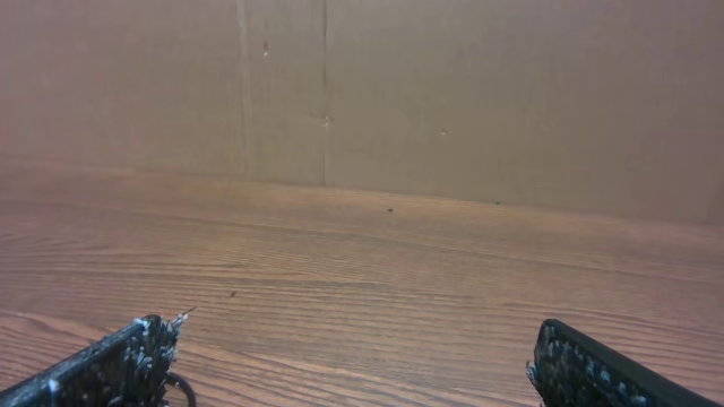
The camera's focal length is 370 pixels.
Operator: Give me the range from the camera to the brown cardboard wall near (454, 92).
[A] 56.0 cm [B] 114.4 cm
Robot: A
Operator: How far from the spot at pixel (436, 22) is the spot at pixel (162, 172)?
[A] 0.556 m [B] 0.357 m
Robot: A
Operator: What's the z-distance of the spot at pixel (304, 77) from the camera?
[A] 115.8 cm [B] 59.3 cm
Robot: B
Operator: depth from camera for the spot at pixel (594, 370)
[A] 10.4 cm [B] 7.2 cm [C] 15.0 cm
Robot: B
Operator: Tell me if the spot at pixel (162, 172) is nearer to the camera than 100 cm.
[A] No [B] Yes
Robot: B
